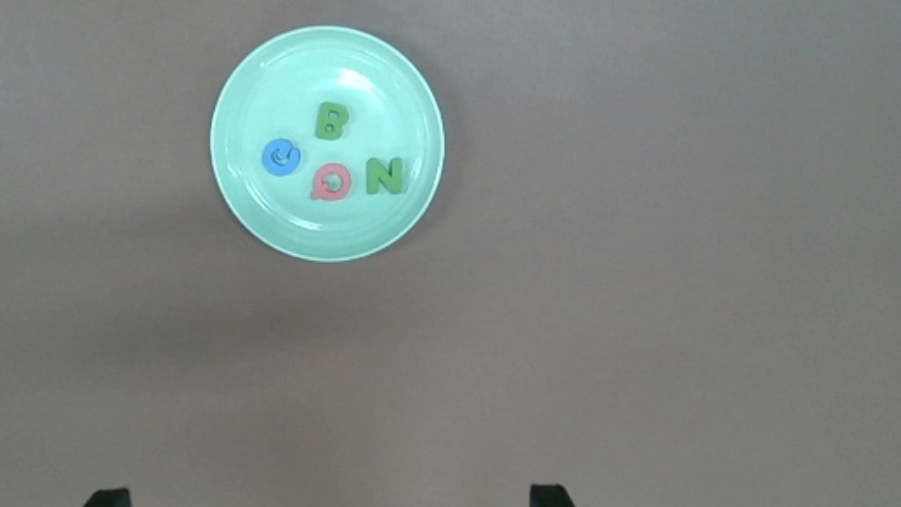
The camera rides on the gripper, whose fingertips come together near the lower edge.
Need to know: does aligning with the pale green plate at pixel column 250, row 207 require a leftward move of the jaws?
yes
Approach-axis distance from fingertips to the pale green plate at pixel column 250, row 207, please.
437 mm
Which way in the onboard image, up or down, gets the tool pointing at the pale green plate at pixel column 250, row 207?
up
